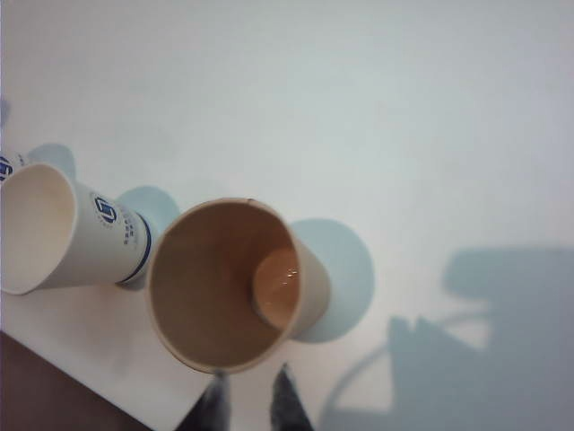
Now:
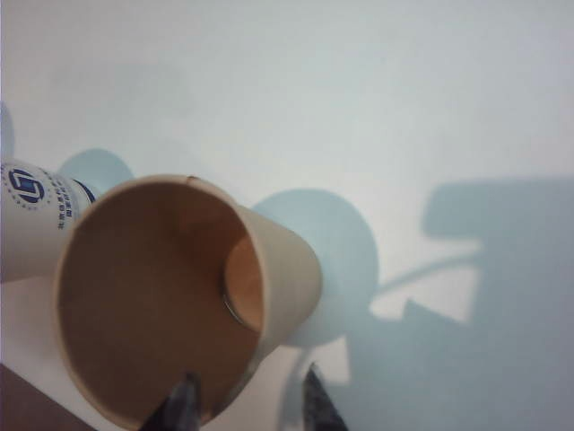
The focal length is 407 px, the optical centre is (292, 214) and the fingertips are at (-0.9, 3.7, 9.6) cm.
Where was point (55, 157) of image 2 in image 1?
[113, 191]
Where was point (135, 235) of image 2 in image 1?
[200, 243]
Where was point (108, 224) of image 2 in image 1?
[186, 231]
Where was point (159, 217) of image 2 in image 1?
[217, 230]
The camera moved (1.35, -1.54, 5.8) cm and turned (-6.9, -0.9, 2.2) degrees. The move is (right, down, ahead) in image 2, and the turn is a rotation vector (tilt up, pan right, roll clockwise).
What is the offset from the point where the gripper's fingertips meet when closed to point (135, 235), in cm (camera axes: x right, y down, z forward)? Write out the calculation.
Match in image 1: (200, 243)
Lens distortion: small
Corrected for the turn = (200, 243) rotated by (6.9, 0.9, -2.2) degrees = (207, 197)
Parallax in x = 207 - 135 = 72 px
Pixels from centre = 207 - 292 = -85 px
Depth = (focal length × move right - pixels from centre × move ahead) / parallax = (407 × 1.35 - (-85) × 5.8) / 72 = (549.45 - (-493)) / 72 = 1042.45 / 72 = 14.5 cm
Right of the camera = (x - centre x) × depth / focal length = (135 - 292) × 14.5 / 407 = -5.6 cm
Down from the camera = (y - centre y) × depth / focal length = (235 - 214) × 14.5 / 407 = 0.7 cm
From the fingertips = (right, down, depth) - fingertips = (-5.6, 0.7, 14.5) - (-0.9, 3.7, 9.6) = (-4.7, -3.0, 4.9) cm
Between the fingers? no
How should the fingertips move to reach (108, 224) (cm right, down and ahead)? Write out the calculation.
Match in image 1: (186, 231)
Lens distortion: small
Corrected for the turn = (186, 231) rotated by (6.9, 0.9, -2.2) degrees = (192, 186)
Parallax in x = 192 - 108 = 84 px
Pixels from centre = 192 - 292 = -100 px
Depth = (focal length × move right - pixels from centre × move ahead) / parallax = (407 × 1.35 - (-100) × 5.8) / 84 = (549.45 - (-580)) / 84 = 1129.45 / 84 = 13.4 cm
Right of the camera = (x - centre x) × depth / focal length = (108 - 292) × 13.4 / 407 = -6.1 cm
Down from the camera = (y - centre y) × depth / focal length = (224 - 214) × 13.4 / 407 = 0.3 cm
From the fingertips = (right, down, depth) - fingertips = (-6.1, 0.3, 13.4) - (-0.9, 3.7, 9.6) = (-5.2, -3.4, 3.8) cm
Between the fingers? no
